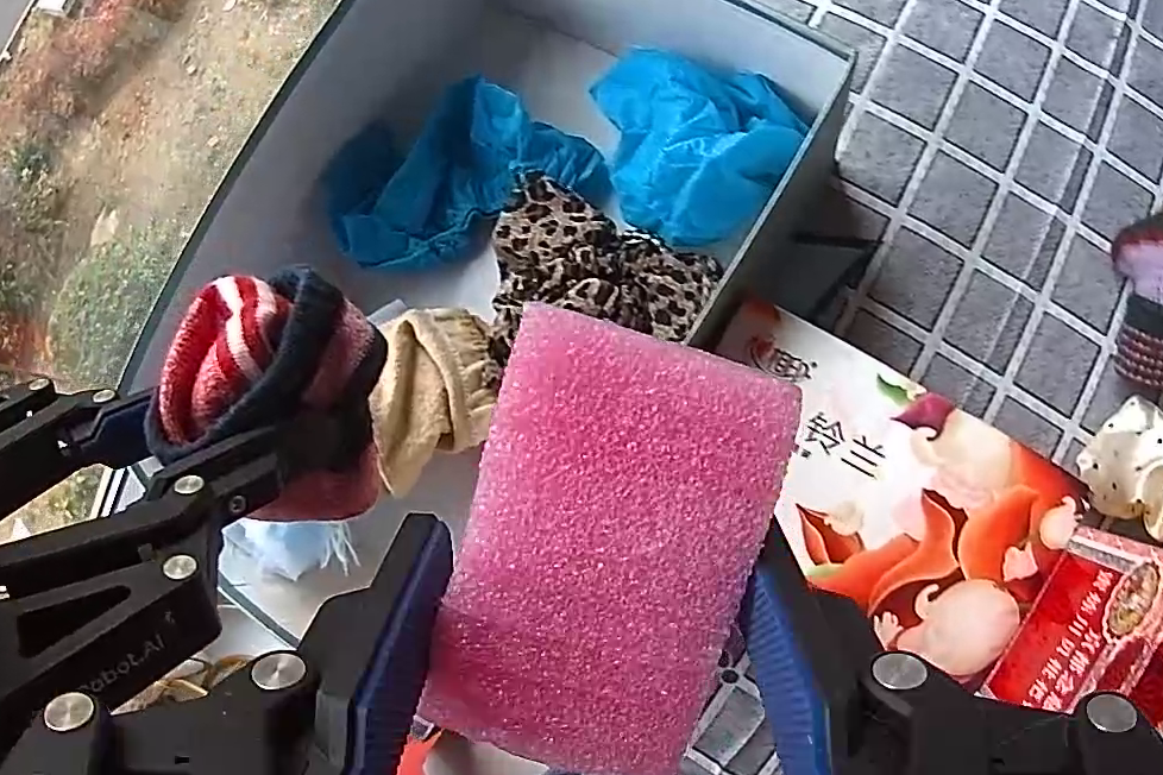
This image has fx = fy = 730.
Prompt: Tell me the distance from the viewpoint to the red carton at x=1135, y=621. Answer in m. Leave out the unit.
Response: 0.145

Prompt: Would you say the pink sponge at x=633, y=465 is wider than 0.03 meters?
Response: yes

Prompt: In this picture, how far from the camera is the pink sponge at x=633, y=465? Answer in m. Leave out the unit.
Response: 0.104

